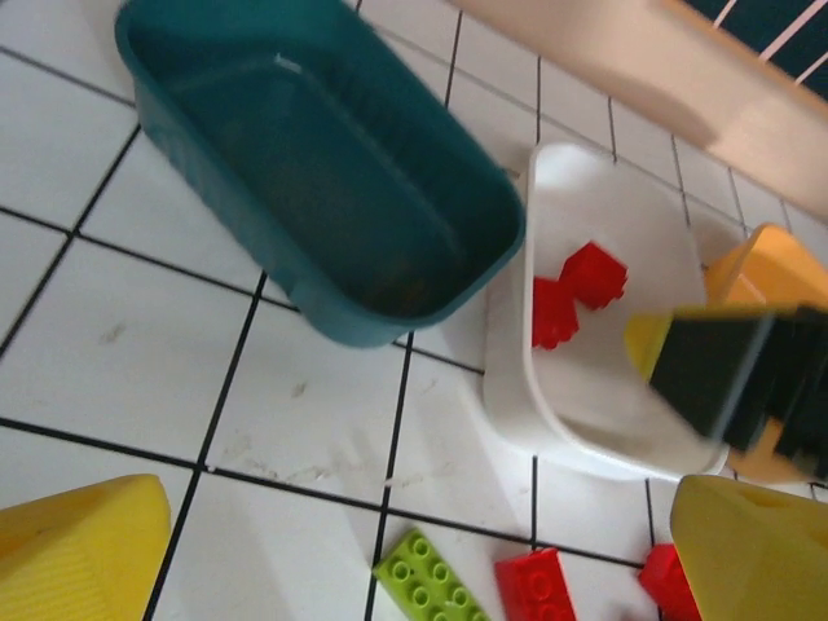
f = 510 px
If the gripper were to line up with the white tub located at (x=581, y=388), would it shift left or right?
Answer: Right
How far ahead of your fingertips is the white tub located at (x=581, y=388), counting only the way the gripper faces?
Answer: About 0.244 meters
